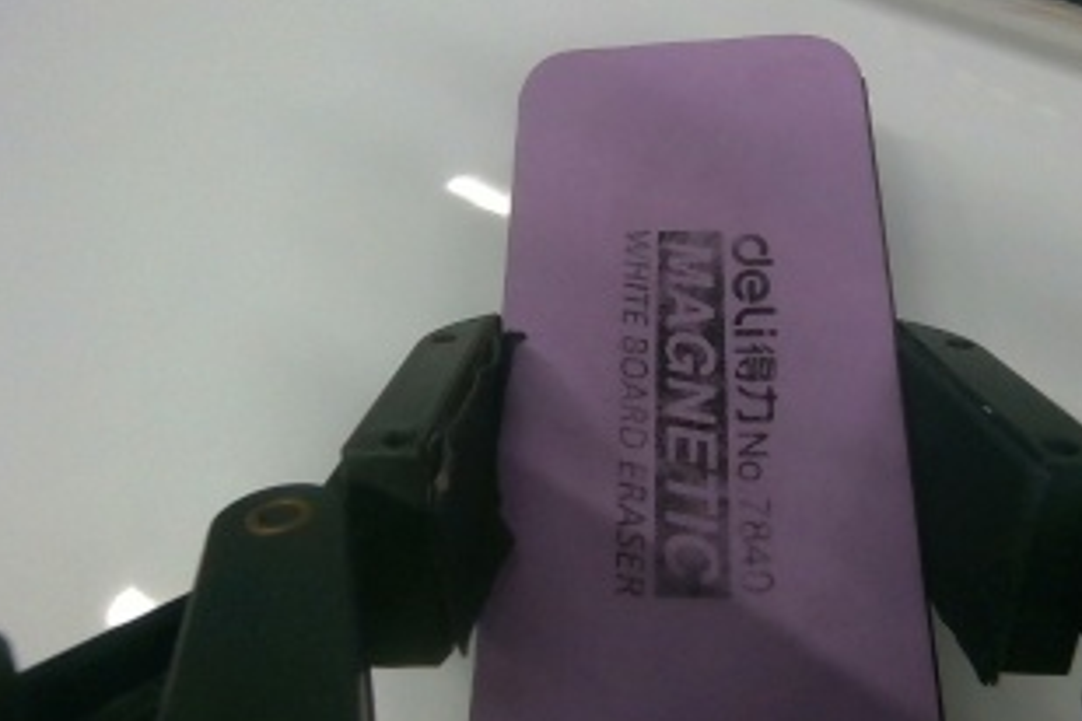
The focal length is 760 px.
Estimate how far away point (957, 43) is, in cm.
14.1
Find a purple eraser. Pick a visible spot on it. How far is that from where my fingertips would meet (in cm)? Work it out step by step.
Where the fingertips would meet: at (675, 383), depth ~ 11.2 cm
Purple eraser: at (705, 628), depth ~ 7.6 cm
Forward = object depth - fingertip depth = 7.6 - 11.2 = -3.6 cm
Right of the fingertips ~ 0.0 cm
Down from the fingertips ~ 2.2 cm
Straight-line distance = sqrt(forward**2 + right**2 + down**2) = sqrt((-3.6)**2 + 0.0**2 + 2.2**2) = 4.2 cm
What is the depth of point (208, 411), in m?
0.132
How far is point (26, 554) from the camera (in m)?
0.127
